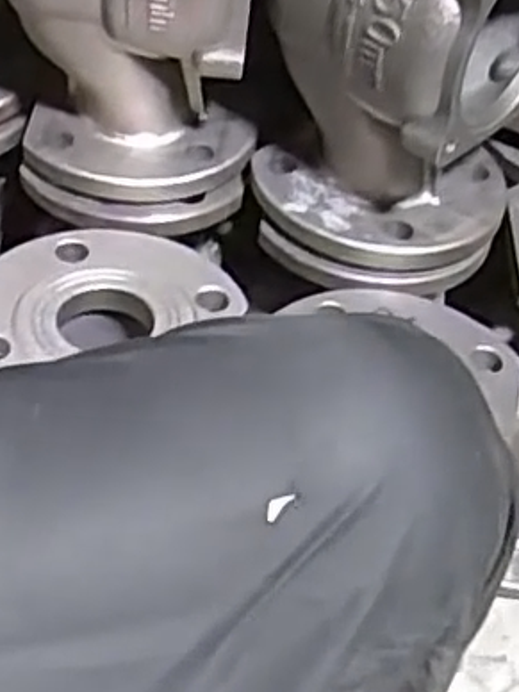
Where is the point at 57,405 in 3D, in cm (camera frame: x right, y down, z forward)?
(-5.8, 1.7, 30.2)

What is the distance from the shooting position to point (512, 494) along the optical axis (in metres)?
0.316

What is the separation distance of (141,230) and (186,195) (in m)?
0.038

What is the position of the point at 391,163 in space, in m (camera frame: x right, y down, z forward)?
(0.077, -0.107, 0.609)

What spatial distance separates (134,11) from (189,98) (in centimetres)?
8.2

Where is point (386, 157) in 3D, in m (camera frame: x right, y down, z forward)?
(0.074, -0.110, 0.605)

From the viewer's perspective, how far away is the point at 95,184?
624 mm

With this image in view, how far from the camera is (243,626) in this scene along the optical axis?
0.275 m

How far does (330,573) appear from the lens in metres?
0.277

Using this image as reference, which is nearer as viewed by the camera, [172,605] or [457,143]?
[172,605]

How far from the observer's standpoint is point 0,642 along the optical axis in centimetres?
27.3

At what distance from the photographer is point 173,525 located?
0.279 metres

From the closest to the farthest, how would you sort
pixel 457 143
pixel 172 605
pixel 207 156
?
pixel 172 605
pixel 457 143
pixel 207 156

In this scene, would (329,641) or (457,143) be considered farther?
(457,143)

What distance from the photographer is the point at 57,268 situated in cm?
58.5

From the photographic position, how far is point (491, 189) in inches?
26.00

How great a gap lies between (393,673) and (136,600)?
8.1 cm

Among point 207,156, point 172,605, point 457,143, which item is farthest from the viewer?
point 207,156

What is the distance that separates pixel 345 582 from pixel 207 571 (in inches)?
1.42

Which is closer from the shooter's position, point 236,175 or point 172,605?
point 172,605

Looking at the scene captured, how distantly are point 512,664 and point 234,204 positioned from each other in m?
0.379

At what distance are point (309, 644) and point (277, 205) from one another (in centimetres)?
38.3

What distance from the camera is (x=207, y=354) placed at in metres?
0.303
